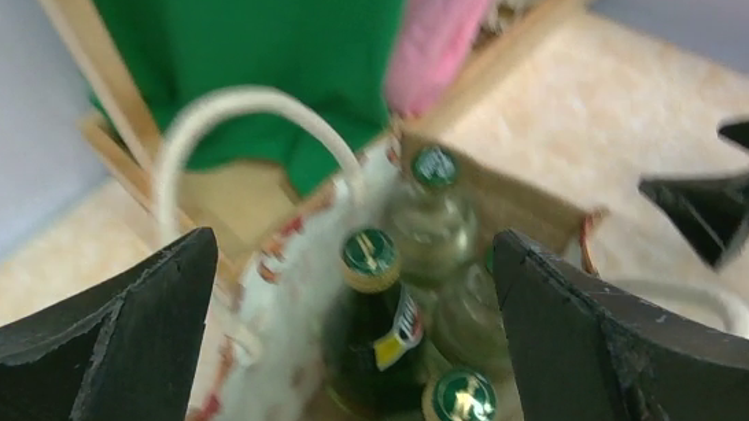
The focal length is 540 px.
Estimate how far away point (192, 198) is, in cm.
48.1
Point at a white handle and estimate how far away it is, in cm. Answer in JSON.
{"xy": [209, 111], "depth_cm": 22.2}
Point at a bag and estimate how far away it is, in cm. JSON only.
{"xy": [264, 417], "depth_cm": 32.4}
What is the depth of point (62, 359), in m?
0.073
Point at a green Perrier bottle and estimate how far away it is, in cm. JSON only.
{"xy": [373, 331], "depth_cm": 27.9}
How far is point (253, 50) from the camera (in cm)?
41.1
